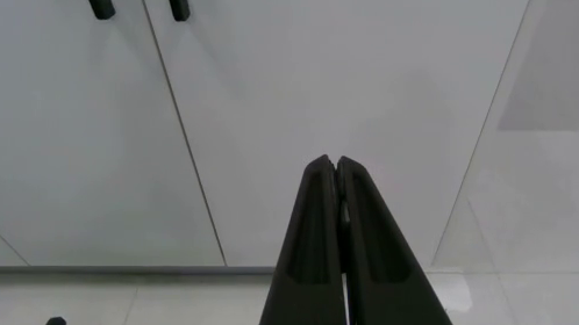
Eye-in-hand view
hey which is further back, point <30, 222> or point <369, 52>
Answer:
point <30, 222>
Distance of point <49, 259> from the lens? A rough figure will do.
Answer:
about 74 centimetres
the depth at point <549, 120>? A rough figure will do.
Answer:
about 112 centimetres
